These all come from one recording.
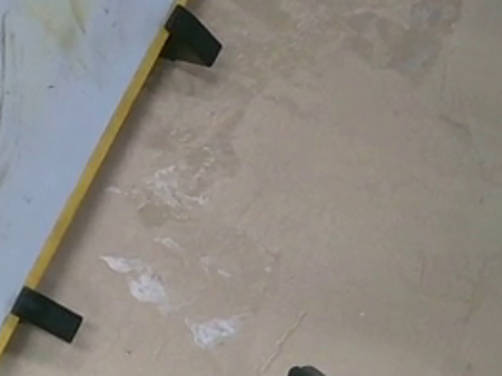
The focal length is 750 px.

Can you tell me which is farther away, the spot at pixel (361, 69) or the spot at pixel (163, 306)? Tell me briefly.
the spot at pixel (361, 69)
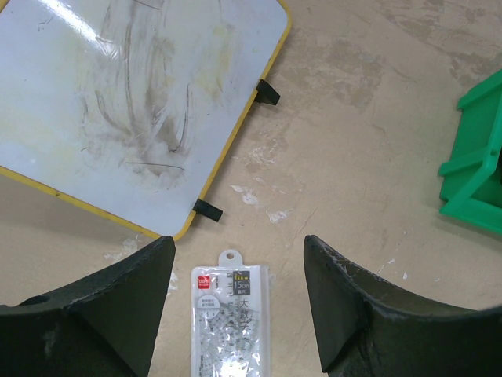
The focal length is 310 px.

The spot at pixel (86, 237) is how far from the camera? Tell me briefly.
It's 329 mm away.
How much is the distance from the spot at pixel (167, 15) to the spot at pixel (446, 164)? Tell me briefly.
Roughly 333 mm in a straight line.
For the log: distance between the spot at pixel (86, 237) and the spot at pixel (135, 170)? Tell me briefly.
~115 mm
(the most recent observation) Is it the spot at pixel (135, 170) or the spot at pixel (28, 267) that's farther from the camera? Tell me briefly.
The spot at pixel (28, 267) is further away.
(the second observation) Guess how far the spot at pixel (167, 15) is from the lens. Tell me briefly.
I'd say 278 mm.
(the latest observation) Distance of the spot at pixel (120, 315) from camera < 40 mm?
No.
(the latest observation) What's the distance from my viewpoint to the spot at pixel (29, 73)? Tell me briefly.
The depth is 225 mm.
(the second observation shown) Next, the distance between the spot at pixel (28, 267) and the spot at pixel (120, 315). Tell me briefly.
Around 315 mm.
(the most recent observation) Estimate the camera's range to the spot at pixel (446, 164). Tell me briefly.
344 mm or so.
